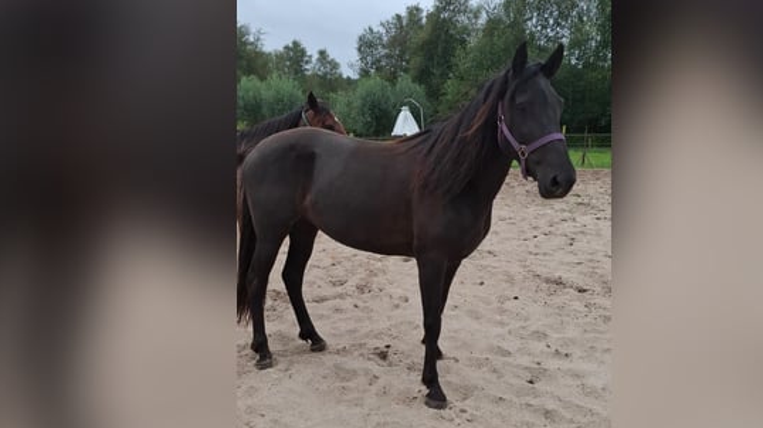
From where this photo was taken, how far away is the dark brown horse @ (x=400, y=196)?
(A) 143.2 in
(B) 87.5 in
(A) 143.2 in
